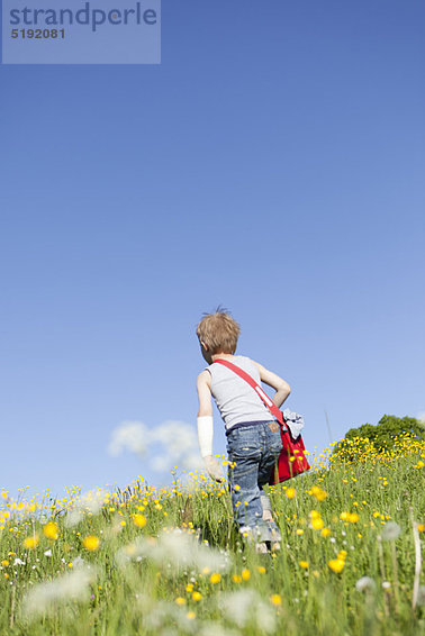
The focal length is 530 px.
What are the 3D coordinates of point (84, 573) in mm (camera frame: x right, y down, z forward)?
(-894, 1797, 3738)

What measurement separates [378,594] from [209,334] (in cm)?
304

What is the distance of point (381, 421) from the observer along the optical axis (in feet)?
67.7

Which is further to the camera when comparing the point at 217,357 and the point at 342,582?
the point at 217,357

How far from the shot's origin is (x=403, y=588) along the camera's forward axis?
2.39m

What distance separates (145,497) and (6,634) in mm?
4511

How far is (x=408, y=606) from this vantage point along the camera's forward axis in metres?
2.25

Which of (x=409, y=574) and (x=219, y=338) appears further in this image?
(x=219, y=338)

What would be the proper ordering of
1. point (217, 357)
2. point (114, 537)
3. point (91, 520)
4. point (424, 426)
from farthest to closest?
1. point (424, 426)
2. point (91, 520)
3. point (217, 357)
4. point (114, 537)

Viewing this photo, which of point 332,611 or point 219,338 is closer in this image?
point 332,611

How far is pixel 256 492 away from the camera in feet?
14.4

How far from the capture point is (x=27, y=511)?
7185 mm

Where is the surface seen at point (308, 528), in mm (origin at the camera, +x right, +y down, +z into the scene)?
(630, 1385, 3485)

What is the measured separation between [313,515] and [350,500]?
343cm

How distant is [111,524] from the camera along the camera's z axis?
5.76m

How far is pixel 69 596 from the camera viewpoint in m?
3.04

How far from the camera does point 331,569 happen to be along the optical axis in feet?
9.14

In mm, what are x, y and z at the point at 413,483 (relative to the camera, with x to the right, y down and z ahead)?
(2476, 2054, 6556)

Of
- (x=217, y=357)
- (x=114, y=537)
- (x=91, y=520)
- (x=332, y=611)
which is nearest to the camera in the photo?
(x=332, y=611)

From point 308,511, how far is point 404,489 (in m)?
1.64

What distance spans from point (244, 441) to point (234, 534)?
0.98 metres

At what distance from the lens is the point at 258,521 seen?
14.0 ft

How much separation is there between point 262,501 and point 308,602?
2210 mm
